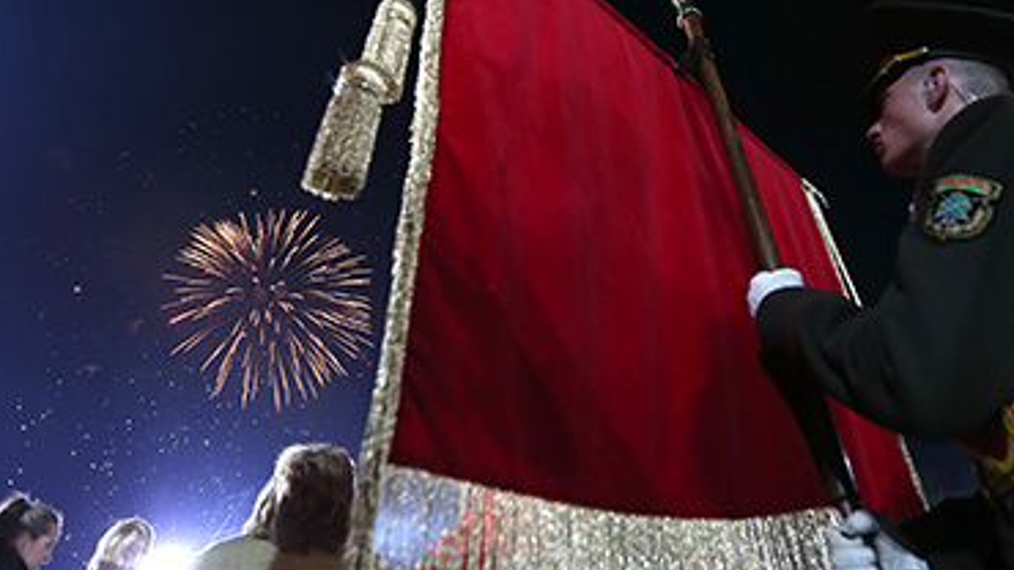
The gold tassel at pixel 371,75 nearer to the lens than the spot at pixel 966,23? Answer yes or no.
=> yes
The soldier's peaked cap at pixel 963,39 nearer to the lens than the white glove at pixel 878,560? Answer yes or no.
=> no
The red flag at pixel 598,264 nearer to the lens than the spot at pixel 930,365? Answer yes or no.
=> no
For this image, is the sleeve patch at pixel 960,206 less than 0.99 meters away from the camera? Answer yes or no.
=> yes
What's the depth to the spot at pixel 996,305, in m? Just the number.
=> 0.698
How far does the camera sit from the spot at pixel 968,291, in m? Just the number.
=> 0.721
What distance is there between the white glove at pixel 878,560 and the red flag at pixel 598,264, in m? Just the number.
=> 0.534
